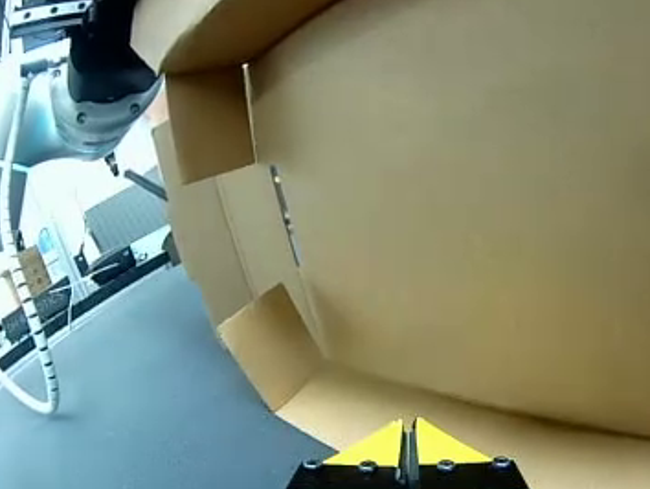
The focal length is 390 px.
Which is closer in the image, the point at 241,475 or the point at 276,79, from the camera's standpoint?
the point at 241,475

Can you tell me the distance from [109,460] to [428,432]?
16.1cm

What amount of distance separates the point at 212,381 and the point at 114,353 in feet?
0.588

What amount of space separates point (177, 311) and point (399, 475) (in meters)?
0.329

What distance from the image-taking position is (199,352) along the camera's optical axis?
0.795 ft

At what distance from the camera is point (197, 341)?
26.4cm

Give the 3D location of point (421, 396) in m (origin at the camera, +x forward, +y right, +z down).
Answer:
(0.132, 0.034, 0.056)

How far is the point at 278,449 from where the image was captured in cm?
12.8

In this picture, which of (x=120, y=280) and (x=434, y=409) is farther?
(x=120, y=280)

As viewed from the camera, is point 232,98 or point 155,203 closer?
point 232,98

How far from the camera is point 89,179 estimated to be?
2.653m

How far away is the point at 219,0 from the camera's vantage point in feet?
0.333

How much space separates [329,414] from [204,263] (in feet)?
0.395

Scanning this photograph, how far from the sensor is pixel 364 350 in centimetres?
15.6

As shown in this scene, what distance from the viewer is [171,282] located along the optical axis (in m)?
0.520

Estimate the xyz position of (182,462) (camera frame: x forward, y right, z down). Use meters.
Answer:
(0.134, -0.063, 0.085)

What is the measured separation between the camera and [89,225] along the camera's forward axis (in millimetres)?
2564
